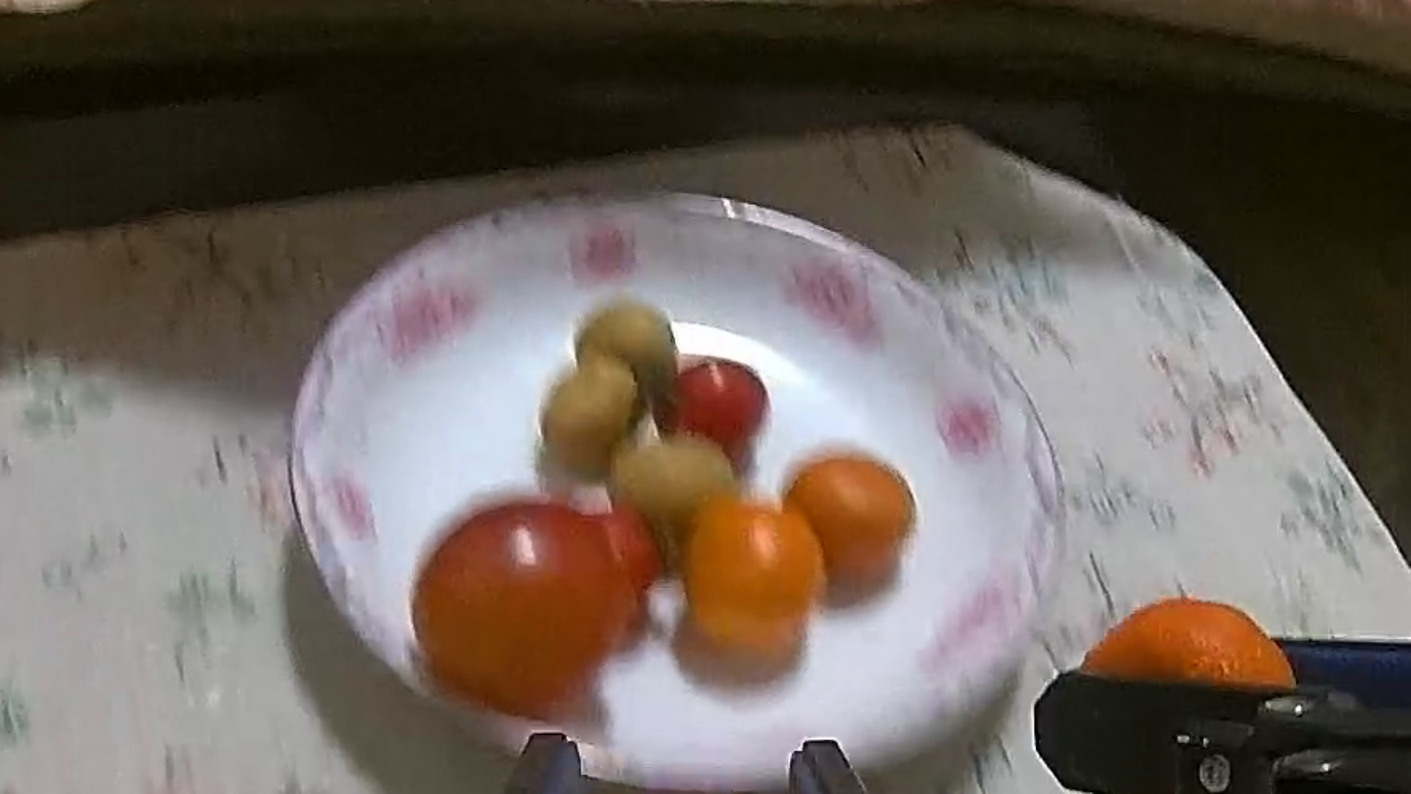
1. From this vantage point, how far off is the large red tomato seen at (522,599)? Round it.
0.21 m.
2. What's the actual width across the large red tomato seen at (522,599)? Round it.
0.04 m.
